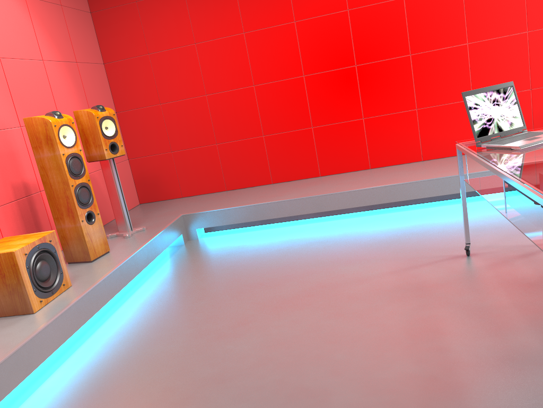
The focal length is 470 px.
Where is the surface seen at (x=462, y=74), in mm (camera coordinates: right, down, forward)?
(1744, -1181, 4301)

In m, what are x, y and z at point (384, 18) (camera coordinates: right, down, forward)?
(1.03, -1.69, 4.29)

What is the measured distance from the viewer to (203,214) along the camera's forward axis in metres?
4.20

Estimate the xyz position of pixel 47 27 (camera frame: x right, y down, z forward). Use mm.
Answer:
(-1899, -1490, 3986)

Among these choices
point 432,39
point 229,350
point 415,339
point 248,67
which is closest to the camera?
point 415,339

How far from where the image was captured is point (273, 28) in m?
4.47

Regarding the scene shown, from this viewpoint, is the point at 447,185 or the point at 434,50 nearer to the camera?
the point at 447,185

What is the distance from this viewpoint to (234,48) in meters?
4.57

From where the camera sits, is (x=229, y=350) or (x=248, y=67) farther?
(x=248, y=67)

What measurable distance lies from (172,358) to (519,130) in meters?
2.12

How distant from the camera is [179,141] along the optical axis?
4900 millimetres

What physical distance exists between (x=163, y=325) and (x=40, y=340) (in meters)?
0.63

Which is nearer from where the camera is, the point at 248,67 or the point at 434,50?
the point at 434,50

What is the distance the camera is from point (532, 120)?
4304 mm

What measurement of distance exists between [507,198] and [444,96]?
246 centimetres

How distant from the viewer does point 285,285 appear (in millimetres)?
2907

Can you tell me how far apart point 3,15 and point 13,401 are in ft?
9.09

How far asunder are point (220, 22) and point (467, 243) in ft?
10.2

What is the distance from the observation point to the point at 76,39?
438cm

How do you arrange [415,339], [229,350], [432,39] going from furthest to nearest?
[432,39] > [229,350] > [415,339]

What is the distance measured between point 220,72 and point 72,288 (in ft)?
8.74

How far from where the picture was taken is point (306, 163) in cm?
474

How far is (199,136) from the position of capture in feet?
15.9
